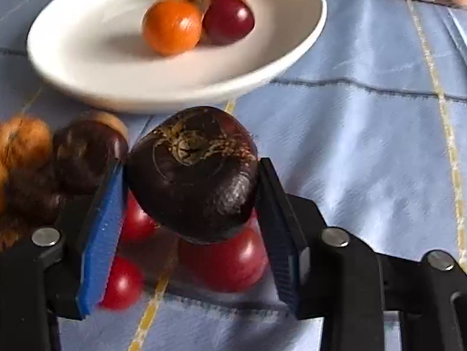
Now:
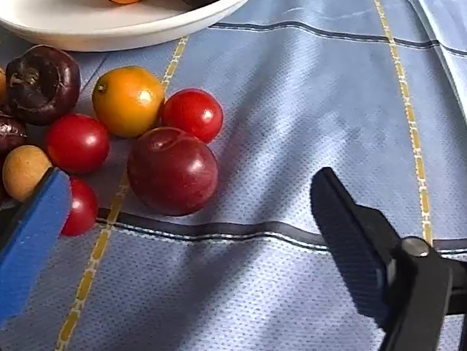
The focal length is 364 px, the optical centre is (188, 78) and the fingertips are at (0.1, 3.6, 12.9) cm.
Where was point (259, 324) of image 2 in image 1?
out of view
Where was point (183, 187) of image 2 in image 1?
[232, 268]
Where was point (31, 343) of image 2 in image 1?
out of view
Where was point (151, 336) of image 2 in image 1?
out of view
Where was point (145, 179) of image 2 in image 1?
[194, 257]
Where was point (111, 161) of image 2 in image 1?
[159, 234]
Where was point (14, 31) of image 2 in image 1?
[57, 86]
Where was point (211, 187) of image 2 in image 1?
[260, 270]
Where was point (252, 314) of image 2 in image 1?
out of view
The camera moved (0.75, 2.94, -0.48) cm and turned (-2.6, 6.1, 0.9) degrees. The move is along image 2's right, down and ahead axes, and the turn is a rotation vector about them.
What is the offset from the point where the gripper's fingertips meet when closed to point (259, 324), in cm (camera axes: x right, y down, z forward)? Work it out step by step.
Same point in image 1: out of view, so can't triangulate
Depth ≈ 11.7 cm
Right of the camera ≈ 2.8 cm
Down from the camera ≈ 9.6 cm
From the fingertips = (right, down, depth) - fingertips = (2.8, 9.6, 11.7) - (0.1, 3.6, 12.9) = (2.7, 6.0, -1.2) cm
Between the fingers? no
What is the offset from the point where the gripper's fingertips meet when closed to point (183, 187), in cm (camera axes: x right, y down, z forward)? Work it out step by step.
Same point in image 1: (232, 268)
Lens distortion: too large to triangulate
Depth ≈ 14.3 cm
Right of the camera = (x - centre x) · depth / focal length = (183 - 188) · 14.3 / 364 = -0.2 cm
Down from the camera = (y - centre y) · depth / focal length = (187 - 78) · 14.3 / 364 = 4.3 cm
From the fingertips = (right, down, depth) - fingertips = (-0.2, 4.3, 14.3) - (0.1, 3.6, 12.9) = (-0.3, 0.7, 1.4) cm
Between the fingers? maybe
